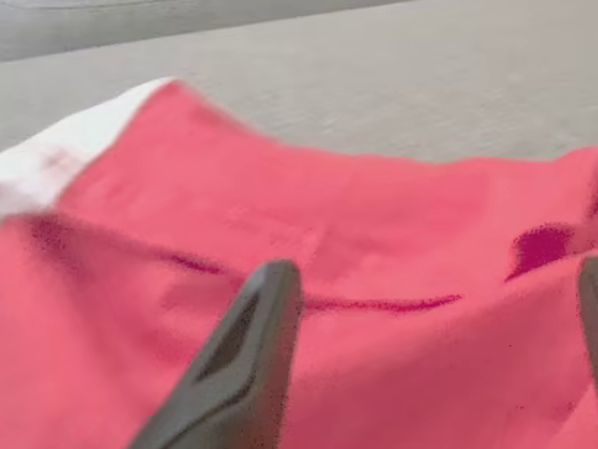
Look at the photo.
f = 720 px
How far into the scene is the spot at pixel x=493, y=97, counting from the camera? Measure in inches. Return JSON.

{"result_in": 12.3}

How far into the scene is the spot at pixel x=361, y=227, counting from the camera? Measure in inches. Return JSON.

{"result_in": 7.4}

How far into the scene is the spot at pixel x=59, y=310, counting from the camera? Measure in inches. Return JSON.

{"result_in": 6.7}

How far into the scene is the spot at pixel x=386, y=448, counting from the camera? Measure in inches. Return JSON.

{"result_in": 5.8}

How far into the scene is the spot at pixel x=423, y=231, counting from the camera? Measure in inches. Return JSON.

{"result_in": 7.4}

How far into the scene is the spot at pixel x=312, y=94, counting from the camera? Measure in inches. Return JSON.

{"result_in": 12.4}

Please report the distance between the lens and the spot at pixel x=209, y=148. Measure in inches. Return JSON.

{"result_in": 8.1}

